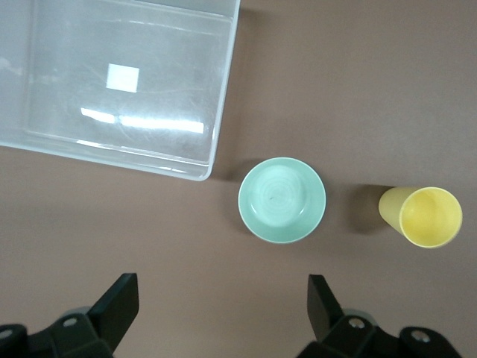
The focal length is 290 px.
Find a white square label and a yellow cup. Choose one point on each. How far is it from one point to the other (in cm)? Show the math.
White square label: pixel (123, 77), depth ≈ 42.4 cm
Yellow cup: pixel (426, 214), depth ≈ 40.3 cm
Offset in the image plane ≈ 47.8 cm
Depth offset = 42.4 - 40.3 = 2.1 cm
Total distance = √(offset in the image plane² + depth offset²) = √(47.8² + 2.1²) = 47.8 cm
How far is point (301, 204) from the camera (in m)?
0.441
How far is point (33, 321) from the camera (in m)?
0.472
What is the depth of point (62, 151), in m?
0.428
